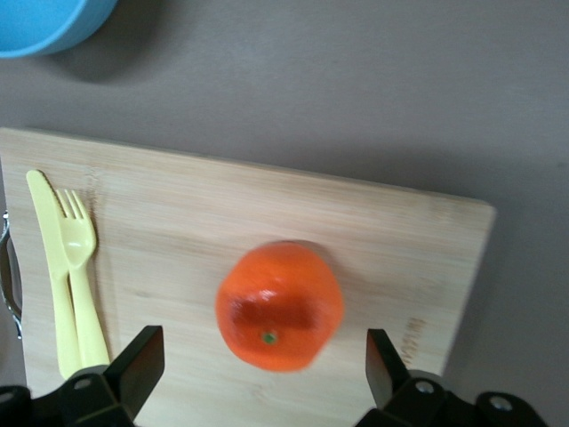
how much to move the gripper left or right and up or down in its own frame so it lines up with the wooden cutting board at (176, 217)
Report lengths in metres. 0.065 to the left, 0.056 up
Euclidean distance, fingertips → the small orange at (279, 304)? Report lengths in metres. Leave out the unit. 0.026
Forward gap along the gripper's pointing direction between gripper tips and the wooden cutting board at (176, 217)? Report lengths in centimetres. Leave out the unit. 7.5
